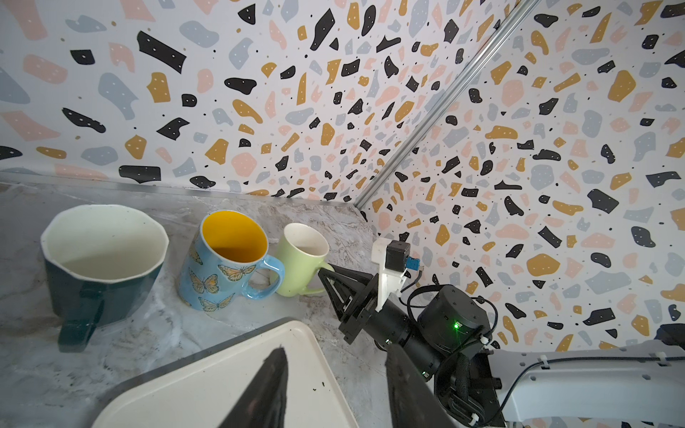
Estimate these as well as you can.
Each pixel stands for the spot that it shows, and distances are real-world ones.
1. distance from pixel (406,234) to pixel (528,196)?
roughly 35.3 cm
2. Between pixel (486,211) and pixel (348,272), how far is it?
roughly 54.3 cm
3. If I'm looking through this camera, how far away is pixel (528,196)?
roughly 65.4 cm
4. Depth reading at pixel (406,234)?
roughly 84.4 cm
